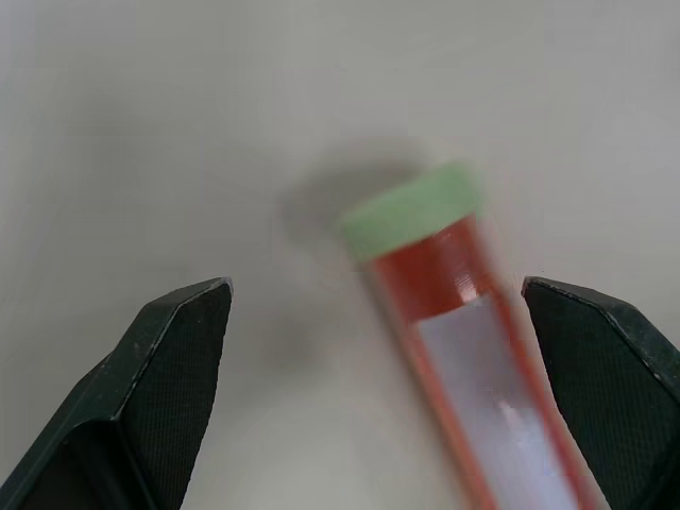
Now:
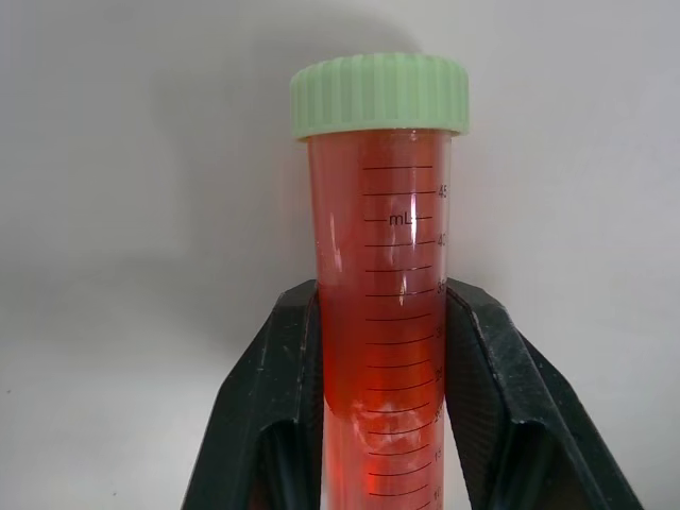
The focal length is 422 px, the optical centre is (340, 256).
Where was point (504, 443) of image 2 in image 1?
on the gripper
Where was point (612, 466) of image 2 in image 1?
on the gripper
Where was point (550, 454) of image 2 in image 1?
on the gripper
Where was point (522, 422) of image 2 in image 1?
on the gripper
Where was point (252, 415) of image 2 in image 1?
on the gripper
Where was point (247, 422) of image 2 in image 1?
on the gripper
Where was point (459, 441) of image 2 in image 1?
on the gripper
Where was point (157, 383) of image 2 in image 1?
out of view
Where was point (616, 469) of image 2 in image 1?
on the gripper
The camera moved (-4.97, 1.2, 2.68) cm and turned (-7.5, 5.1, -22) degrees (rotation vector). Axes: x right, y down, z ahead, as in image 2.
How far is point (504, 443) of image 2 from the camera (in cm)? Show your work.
Same point in image 1: it moves with the camera, so can't triangulate
Estimated depth ~ 6.0 cm
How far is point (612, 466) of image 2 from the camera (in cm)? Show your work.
Same point in image 1: it moves with the camera, so can't triangulate
Estimated depth ~ 5.4 cm
